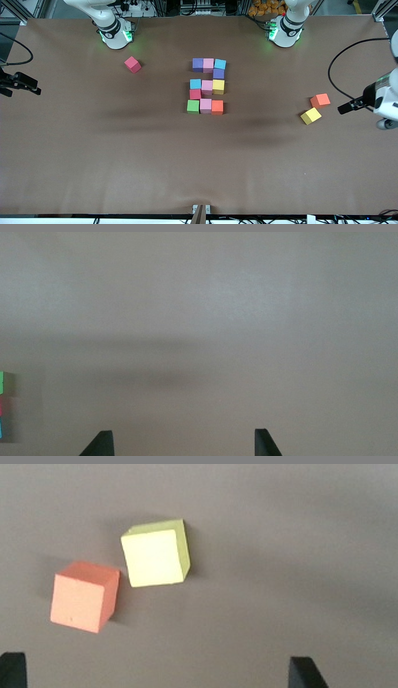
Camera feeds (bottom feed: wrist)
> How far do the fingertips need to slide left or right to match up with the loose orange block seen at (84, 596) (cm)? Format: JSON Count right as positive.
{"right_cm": -10.8}
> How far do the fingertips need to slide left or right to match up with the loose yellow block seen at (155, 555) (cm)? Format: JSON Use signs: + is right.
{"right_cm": -2.4}
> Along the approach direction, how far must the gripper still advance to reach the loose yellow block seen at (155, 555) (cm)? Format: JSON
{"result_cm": 32.9}
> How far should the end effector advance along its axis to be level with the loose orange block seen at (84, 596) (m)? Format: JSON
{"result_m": 0.345}
